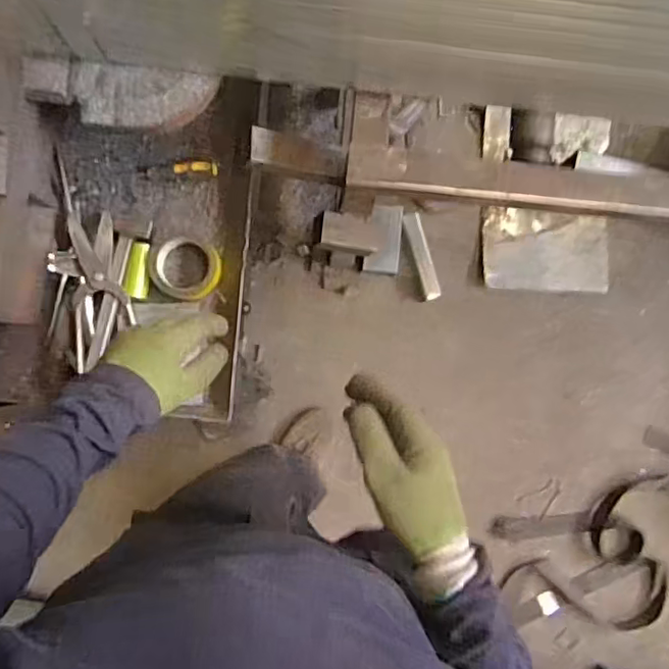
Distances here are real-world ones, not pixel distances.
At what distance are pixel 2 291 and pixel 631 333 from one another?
135.9 cm

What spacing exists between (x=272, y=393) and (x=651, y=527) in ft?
3.22

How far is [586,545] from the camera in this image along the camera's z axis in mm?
1439

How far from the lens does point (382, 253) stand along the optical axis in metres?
1.41

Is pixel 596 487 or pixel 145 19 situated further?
pixel 596 487

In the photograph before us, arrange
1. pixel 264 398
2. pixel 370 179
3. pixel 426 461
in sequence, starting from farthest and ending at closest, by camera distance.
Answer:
pixel 264 398 > pixel 370 179 > pixel 426 461

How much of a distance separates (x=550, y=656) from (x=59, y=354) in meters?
1.29

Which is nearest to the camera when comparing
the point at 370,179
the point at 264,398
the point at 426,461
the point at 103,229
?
the point at 426,461

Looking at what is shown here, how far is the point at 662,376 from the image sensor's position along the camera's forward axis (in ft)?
4.81

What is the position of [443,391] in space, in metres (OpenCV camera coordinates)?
(0.263, 0.136, 1.459)

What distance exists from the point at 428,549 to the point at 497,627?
0.07 metres

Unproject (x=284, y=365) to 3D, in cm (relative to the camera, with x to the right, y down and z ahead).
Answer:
(-11.7, 7.4, 145.3)

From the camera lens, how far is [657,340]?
1.48 meters

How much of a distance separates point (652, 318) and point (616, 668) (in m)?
0.86

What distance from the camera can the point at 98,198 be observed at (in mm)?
961

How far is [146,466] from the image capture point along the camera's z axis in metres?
1.33

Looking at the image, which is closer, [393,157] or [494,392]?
[393,157]

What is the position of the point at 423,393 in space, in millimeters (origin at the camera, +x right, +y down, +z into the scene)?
(216, 141, 1458)

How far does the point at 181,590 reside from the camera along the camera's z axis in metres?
0.31

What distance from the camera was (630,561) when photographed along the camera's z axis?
143.8 cm

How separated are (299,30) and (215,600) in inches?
33.68

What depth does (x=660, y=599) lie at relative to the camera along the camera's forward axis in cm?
143.4

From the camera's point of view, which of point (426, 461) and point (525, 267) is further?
point (525, 267)
